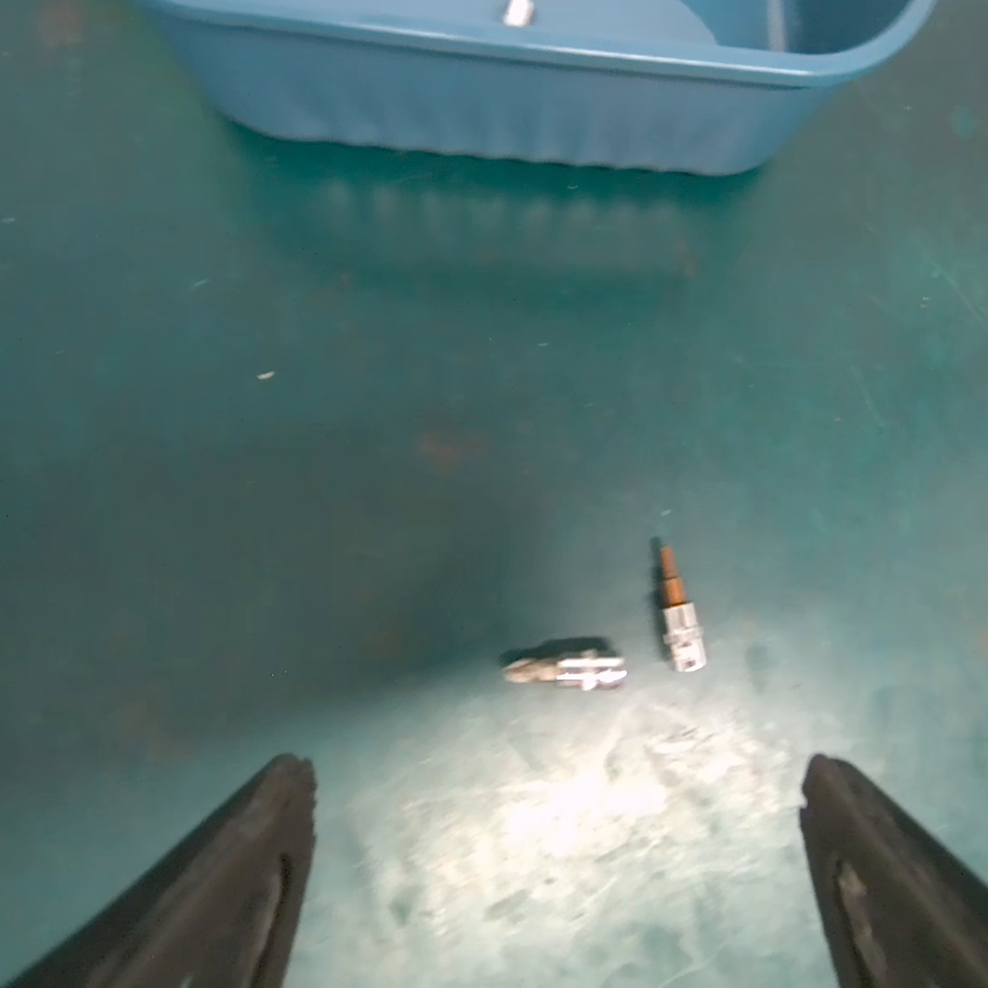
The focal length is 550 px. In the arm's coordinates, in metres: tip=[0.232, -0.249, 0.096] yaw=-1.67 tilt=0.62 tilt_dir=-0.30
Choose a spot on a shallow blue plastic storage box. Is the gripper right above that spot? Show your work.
Shallow blue plastic storage box: pixel (626, 84)
Going straight down, the gripper lands at: (526, 687)
Offset right in the picture ~ 0.023 m
Offset up in the picture ~ 0.157 m
Picture right, in the arm's axes = (cos(yaw), sin(yaw)) = (cos(-1.67), sin(-1.67)) = (-0.099, -0.995)
Picture up, in the arm's axes = (-sin(yaw), cos(yaw)) = (0.995, -0.099)
Move = offset right * picture right + offset up * picture up = 0.023 * (-0.099, -0.995) + 0.157 * (0.995, -0.099) = (0.154, -0.038) m
Target = tip + move = (0.232, -0.249) + (0.154, -0.038) = (0.386, -0.287) m
Distance to move = sqrt(0.154**2 + (-0.038)**2) = 0.159 m
Lined up (within 0.02 m)? 0.159 >= 0.02, so no
